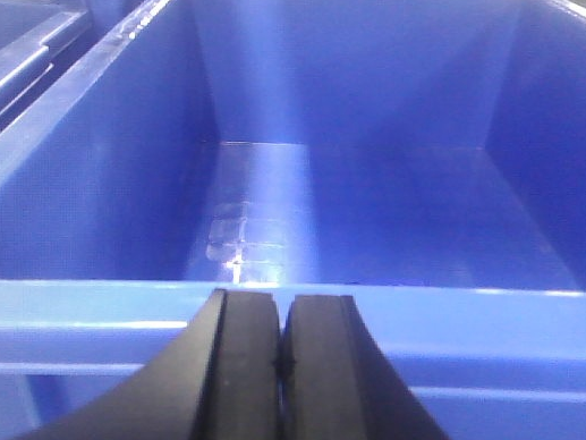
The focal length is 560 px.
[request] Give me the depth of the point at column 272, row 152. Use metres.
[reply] 0.586 metres.
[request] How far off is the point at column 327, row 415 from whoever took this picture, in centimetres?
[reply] 7.8 centimetres.
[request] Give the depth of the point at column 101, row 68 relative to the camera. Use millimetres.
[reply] 293 millimetres.
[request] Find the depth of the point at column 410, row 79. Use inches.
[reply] 22.3 inches.
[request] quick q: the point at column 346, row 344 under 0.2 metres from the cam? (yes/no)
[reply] Yes.
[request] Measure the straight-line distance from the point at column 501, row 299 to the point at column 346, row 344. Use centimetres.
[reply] 5.3 centimetres.
